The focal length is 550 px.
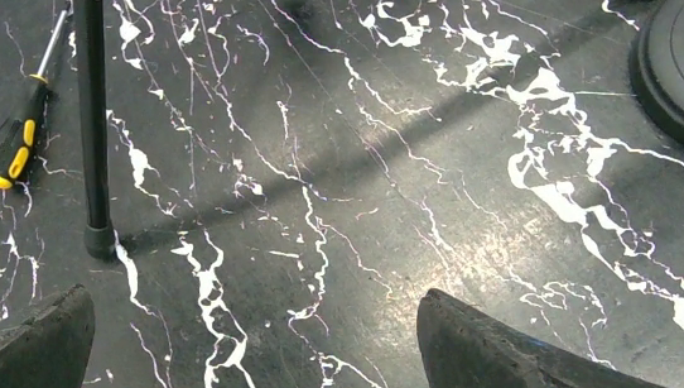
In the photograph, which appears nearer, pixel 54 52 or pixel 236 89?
pixel 236 89

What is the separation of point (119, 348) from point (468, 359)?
24.9 cm

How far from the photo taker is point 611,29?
0.340 meters

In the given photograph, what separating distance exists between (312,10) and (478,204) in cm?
17.0

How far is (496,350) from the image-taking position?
0.104m

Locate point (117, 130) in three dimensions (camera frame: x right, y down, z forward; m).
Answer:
(-0.152, -0.043, 0.358)

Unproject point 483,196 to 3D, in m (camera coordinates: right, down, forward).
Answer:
(0.076, 0.002, 0.312)

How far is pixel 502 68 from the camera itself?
339 mm

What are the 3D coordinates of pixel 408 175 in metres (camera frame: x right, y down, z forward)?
(0.037, -0.010, 0.322)

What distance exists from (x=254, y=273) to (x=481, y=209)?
0.130 metres

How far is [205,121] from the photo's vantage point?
0.352 m

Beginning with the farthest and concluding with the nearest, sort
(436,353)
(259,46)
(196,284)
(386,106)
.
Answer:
(259,46), (386,106), (196,284), (436,353)

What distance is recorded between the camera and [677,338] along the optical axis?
275mm

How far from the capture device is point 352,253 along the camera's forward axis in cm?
30.8

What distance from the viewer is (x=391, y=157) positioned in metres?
0.327

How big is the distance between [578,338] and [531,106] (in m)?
0.129

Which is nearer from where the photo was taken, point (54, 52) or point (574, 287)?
point (574, 287)

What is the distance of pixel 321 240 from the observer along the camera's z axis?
1.025ft

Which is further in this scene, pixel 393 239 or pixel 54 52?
pixel 54 52

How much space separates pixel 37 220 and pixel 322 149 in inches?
7.70

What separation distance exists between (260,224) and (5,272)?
6.89 inches

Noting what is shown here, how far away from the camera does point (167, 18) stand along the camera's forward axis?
15.26 inches

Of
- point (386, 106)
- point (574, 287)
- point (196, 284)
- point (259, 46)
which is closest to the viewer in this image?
point (574, 287)
